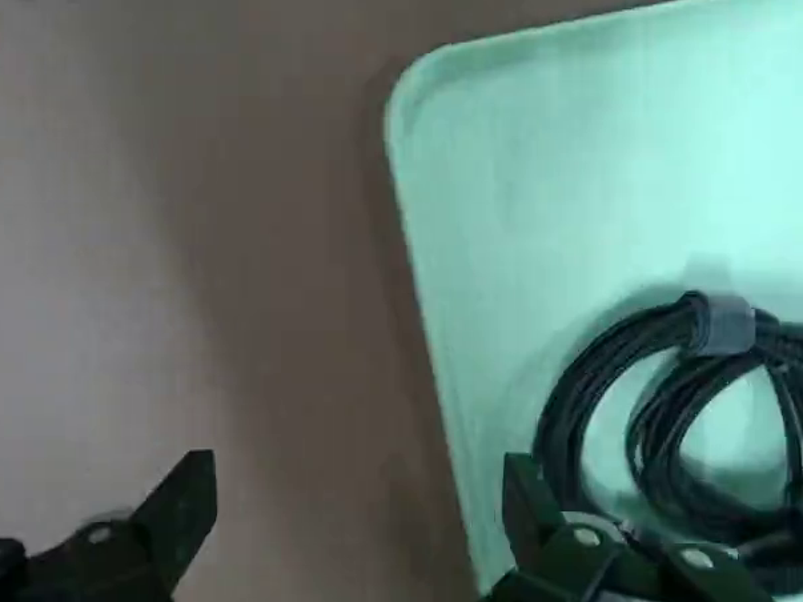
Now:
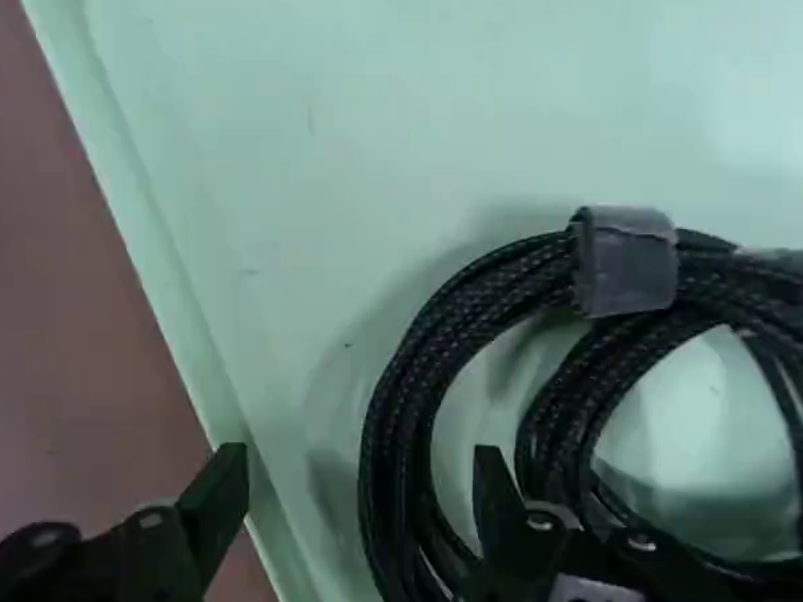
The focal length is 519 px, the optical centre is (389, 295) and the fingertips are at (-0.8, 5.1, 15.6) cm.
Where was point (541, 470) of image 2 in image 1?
[648, 455]
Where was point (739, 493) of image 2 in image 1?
[753, 468]
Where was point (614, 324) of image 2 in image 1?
[705, 360]
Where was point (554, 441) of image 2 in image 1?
[657, 435]
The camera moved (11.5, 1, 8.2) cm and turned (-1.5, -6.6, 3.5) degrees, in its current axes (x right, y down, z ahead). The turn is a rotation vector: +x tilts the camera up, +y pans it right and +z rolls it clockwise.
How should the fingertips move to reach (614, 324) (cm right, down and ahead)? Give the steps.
Same point in image 1: (705, 360)
Lens distortion: small
With the camera's turn undone = (705, 360) rotated by (1.5, 6.6, -3.5) degrees = (796, 328)
Shift in x = 796 - 614 = 182 px
Pixels from centre = 796 - 389 = 407 px
Depth = (focal length * move right - pixels from centre * move ahead) / shift = (519 * 11.5 - 407 * 8.2) / 182 = (5968.5 - 3337.4) / 182 = 2631.1 / 182 = 14.5 cm
Right of the camera = (x - centre x) * depth / focal length = (614 - 389) * 14.5 / 519 = 6.3 cm
Down from the camera = (y - centre y) * depth / focal length = (324 - 295) * 14.5 / 519 = 0.8 cm
Offset = (right, down, depth) - fingertips = (6.3, 0.8, 14.5) - (-0.8, 5.1, 15.6) = (7.1, -4.3, -1.1) cm
Between the fingers? no
